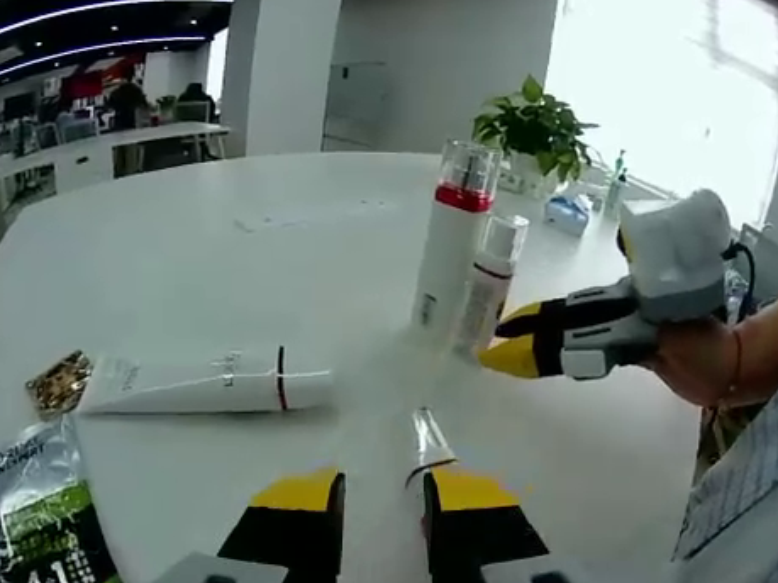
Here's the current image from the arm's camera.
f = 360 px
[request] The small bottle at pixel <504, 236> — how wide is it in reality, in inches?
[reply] The small bottle at pixel <504, 236> measures 1.2 in across.
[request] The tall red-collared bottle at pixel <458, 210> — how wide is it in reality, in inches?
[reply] The tall red-collared bottle at pixel <458, 210> measures 1.5 in across.
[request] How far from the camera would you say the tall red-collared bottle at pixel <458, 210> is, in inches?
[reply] The depth of the tall red-collared bottle at pixel <458, 210> is 9.6 in.
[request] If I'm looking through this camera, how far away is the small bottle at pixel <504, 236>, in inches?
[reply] Along the camera's viewing axis, the small bottle at pixel <504, 236> is 9.3 in out.
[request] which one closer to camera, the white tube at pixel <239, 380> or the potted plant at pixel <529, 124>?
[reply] Looking at the white tube at pixel <239, 380> and the potted plant at pixel <529, 124>, what sits nearer the lens is the white tube.
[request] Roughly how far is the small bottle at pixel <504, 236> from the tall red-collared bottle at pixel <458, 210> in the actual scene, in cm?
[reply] The real-world distance between the small bottle at pixel <504, 236> and the tall red-collared bottle at pixel <458, 210> is approximately 3.7 cm.
